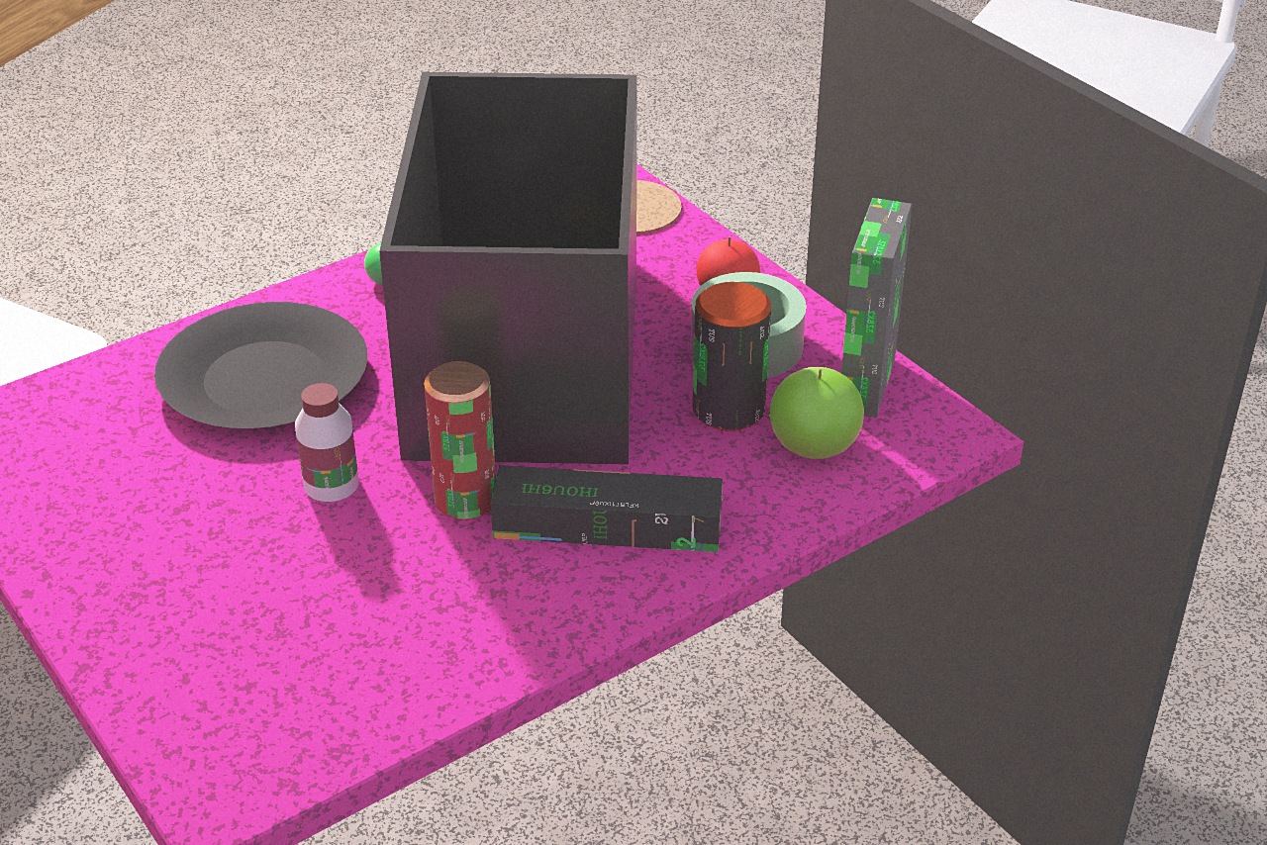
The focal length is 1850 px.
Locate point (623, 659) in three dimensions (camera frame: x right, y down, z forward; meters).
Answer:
(-0.008, 0.186, 1.452)

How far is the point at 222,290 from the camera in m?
3.41

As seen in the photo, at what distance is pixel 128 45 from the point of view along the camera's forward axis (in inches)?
164.02

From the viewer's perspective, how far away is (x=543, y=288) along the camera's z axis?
150.1 centimetres

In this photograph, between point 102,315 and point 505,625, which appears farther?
point 102,315

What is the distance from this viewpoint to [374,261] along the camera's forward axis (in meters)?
1.80

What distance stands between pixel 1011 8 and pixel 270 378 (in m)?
2.01

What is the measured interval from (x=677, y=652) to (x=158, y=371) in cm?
118.7

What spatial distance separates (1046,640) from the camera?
221.1cm

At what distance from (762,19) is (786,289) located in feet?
8.72

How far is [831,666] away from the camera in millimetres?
2656

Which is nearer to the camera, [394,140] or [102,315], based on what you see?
[102,315]

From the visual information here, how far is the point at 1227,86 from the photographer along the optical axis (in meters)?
4.02

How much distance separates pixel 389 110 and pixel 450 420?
2565mm

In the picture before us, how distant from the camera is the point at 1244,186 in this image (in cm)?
170.3

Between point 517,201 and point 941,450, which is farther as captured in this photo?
point 517,201

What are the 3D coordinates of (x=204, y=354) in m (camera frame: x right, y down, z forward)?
(-0.401, -0.063, 1.727)
